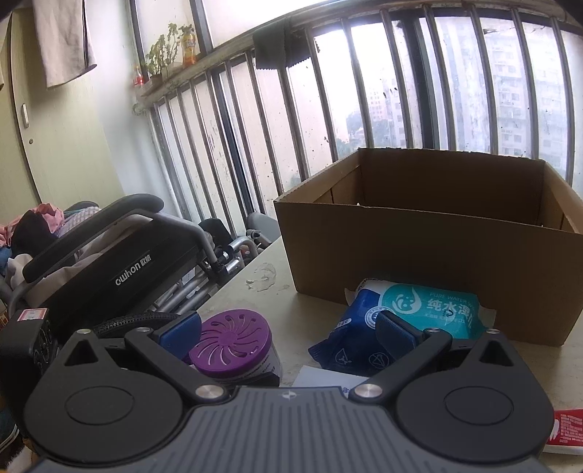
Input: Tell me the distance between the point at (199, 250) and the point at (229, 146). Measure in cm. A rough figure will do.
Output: It's about 60 cm.
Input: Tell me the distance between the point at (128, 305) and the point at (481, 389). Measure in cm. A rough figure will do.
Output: It's about 50 cm.
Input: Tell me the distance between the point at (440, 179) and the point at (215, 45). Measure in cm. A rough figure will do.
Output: It's about 109 cm.
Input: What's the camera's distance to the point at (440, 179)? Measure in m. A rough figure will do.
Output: Close to 0.31 m.
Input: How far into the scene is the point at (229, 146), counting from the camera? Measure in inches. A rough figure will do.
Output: About 40 in.
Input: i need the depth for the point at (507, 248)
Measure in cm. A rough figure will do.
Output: It's roughly 14 cm from the lens.
